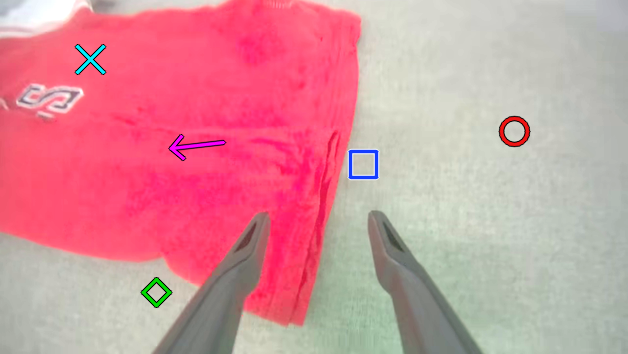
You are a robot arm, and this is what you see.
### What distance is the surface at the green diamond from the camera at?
Somewhere near 15.2 cm.

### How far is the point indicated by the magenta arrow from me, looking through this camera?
The point indicated by the magenta arrow sits about 17.1 cm away.

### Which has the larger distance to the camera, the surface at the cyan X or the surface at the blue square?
The surface at the cyan X is further away.

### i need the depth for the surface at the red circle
Somewhere near 17.7 cm.

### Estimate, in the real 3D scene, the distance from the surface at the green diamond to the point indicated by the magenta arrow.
9.6 cm

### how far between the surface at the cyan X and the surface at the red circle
They're about 36.5 cm apart.

